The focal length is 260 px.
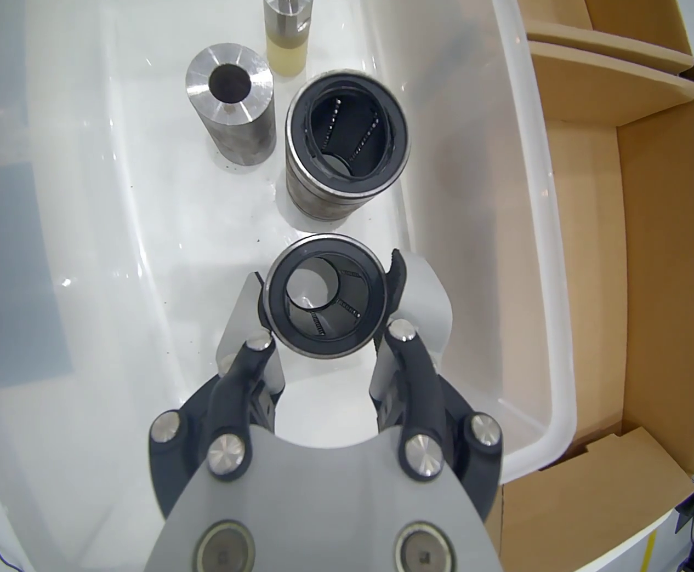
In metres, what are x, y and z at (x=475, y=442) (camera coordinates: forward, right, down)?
(0.068, 0.033, 0.040)

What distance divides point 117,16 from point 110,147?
8.6cm

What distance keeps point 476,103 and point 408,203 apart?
0.258ft

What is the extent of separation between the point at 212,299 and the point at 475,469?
6.32 inches

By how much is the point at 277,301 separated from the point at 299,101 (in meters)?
0.08

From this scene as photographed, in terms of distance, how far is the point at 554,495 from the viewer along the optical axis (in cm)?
19.9

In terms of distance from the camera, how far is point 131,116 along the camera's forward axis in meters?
0.14

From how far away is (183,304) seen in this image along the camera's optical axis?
0.16 m

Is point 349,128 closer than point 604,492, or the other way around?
point 349,128

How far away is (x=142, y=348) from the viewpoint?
159 mm

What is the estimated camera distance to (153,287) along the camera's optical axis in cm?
15.8

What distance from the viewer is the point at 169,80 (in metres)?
0.15

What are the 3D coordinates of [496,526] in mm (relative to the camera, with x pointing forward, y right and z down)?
(184, 109, 175)

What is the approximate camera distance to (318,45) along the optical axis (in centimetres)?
16.1

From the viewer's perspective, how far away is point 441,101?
124 mm

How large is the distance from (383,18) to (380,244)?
148mm

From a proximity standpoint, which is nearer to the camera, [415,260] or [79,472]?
[415,260]

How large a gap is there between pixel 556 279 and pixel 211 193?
0.18m

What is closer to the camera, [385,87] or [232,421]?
[232,421]

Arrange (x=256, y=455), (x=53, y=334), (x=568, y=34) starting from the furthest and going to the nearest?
(x=53, y=334) → (x=568, y=34) → (x=256, y=455)

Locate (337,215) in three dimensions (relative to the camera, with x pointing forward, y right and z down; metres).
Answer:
(0.151, -0.006, -0.041)

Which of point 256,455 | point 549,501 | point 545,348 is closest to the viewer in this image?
point 256,455

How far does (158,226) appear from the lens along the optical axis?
0.15 meters
